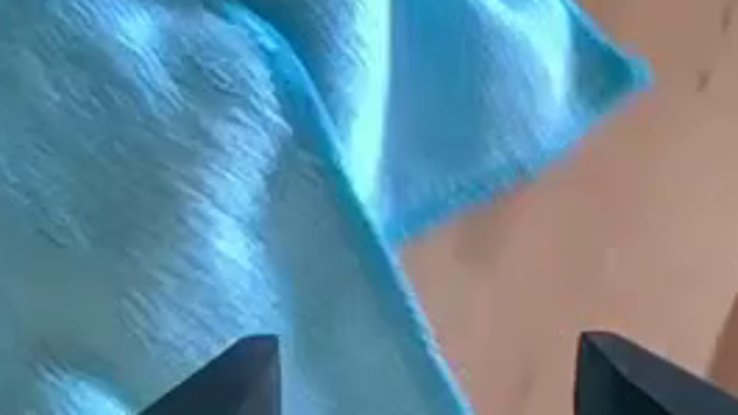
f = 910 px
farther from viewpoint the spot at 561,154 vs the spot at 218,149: the spot at 561,154
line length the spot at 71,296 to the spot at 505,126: 4 inches
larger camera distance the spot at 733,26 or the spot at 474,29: the spot at 733,26
